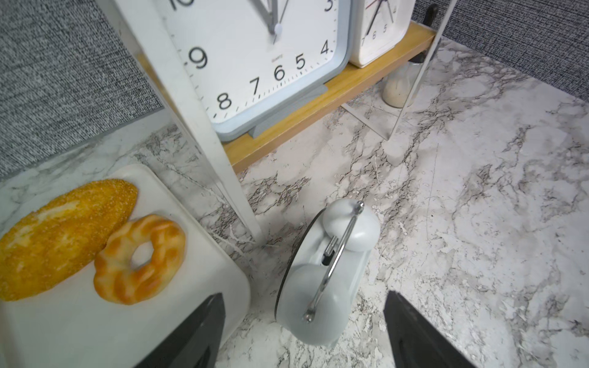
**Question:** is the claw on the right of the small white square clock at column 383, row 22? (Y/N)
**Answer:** N.

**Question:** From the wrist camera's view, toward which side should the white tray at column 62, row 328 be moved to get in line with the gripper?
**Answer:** Right.

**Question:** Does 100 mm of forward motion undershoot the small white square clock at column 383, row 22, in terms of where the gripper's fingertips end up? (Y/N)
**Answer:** Y.

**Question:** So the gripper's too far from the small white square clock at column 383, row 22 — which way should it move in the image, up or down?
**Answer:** Up.

